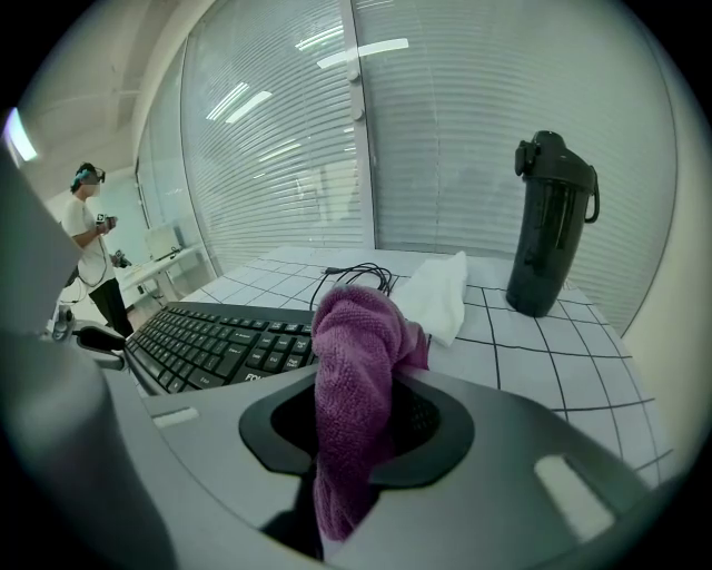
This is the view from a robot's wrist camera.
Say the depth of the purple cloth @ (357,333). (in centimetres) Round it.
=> About 7 cm
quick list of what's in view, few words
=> keyboard, purple cloth, white cloth or tissue, black cable, dark bottle, person, window blinds
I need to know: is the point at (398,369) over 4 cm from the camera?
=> Yep
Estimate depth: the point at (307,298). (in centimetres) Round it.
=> About 25 cm
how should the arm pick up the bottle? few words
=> grip around the body, keep it upright
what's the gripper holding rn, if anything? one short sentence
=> It's holding a bunched purple cloth between its jaws.
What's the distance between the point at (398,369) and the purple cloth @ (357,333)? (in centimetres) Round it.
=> About 4 cm
